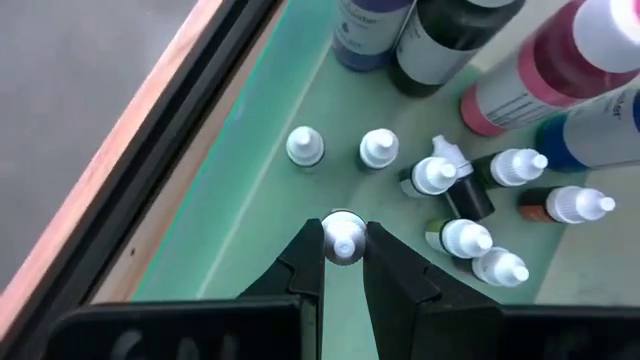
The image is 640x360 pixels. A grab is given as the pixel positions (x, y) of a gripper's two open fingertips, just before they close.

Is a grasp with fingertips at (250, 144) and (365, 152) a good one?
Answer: No

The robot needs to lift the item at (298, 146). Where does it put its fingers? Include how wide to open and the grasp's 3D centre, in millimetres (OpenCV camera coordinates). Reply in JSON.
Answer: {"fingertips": [[306, 188], [307, 123]], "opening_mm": 35, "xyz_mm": [-8, -14, 171]}

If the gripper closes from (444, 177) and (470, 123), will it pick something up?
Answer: No

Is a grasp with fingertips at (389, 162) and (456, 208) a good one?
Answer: No

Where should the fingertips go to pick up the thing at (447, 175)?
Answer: [[384, 215], [457, 144]]

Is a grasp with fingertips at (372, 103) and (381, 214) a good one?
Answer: Yes

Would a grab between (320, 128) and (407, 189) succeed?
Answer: No

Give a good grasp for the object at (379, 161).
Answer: [[358, 189], [389, 127]]

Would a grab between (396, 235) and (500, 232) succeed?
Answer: Yes

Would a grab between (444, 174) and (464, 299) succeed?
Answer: No

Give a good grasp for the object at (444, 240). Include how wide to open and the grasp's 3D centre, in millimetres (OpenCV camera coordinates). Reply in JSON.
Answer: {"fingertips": [[401, 273], [494, 199]], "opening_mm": 63, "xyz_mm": [66, 28, 168]}

